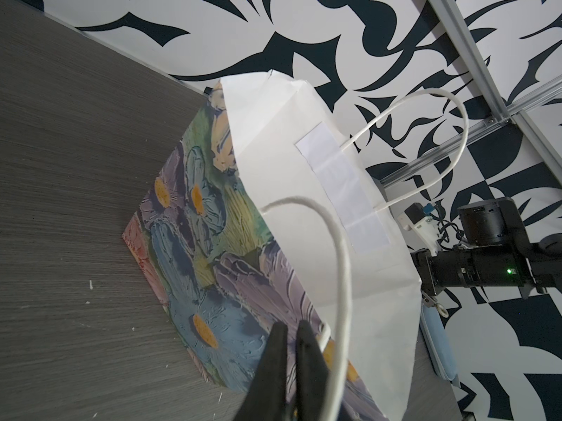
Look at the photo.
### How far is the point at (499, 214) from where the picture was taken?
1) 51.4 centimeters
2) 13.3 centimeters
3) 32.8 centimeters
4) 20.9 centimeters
3)

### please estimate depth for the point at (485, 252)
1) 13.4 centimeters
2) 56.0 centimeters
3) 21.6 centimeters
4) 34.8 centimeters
4)

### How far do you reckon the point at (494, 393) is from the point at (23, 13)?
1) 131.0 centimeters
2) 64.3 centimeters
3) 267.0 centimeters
1)

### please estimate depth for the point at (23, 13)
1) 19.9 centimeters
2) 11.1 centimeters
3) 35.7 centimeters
3)

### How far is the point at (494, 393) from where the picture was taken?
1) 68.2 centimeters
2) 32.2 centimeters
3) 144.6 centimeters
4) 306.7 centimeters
1)

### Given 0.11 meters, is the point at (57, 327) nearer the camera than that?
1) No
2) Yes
1)

